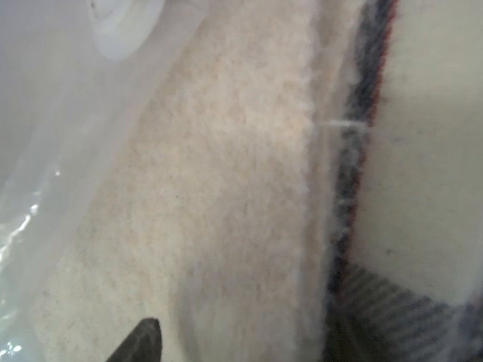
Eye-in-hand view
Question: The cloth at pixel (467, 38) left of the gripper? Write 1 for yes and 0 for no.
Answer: 0

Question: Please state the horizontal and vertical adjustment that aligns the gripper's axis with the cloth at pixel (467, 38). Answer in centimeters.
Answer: right 5.4; up 8.4

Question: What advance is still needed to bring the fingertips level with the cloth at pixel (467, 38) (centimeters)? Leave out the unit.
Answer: 1.4

